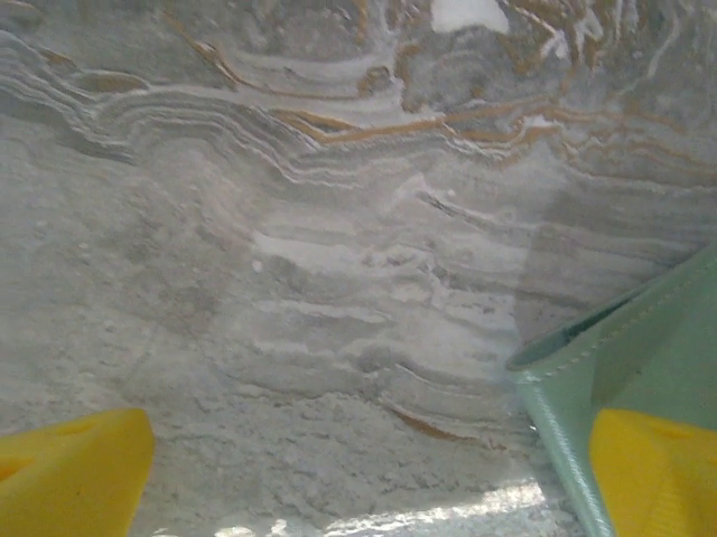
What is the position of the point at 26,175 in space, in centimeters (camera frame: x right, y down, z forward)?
(-8.0, -2.2, 10.3)

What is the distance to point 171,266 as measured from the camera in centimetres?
10.7

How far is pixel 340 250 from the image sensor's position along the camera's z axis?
0.112 meters

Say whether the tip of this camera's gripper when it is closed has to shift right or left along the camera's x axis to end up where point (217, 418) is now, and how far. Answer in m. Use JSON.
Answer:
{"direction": "left", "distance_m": 0.037}

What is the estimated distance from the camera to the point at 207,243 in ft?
0.354

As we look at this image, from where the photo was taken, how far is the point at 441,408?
0.114 m

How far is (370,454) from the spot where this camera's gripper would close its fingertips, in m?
0.022

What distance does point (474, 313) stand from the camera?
0.116 m

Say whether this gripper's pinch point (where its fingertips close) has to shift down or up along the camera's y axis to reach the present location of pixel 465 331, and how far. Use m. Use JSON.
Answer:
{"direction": "up", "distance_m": 0.019}

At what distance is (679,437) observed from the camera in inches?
2.96

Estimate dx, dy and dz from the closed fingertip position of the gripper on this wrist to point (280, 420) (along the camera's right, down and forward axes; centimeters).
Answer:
(-2.2, 0.2, 1.6)

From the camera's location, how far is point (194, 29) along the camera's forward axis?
10.9 cm

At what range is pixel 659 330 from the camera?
10.5 cm

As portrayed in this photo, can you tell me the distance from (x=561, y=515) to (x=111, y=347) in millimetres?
123

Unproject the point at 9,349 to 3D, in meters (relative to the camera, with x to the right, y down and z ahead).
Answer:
(-0.083, 0.019, 0.101)

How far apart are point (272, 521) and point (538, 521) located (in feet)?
0.228

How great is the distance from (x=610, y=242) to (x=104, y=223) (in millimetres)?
132

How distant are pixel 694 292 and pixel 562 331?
0.033m

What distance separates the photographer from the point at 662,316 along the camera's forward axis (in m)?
0.106

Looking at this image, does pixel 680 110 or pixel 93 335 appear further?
pixel 680 110

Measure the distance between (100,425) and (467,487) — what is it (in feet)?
0.286

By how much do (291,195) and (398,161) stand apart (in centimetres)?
2.9

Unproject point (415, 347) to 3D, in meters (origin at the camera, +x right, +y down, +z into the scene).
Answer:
(0.013, 0.020, 0.113)
